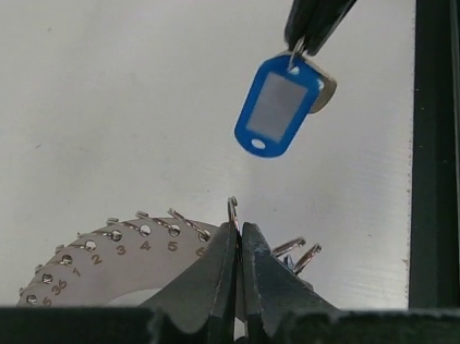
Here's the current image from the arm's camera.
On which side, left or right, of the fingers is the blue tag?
right
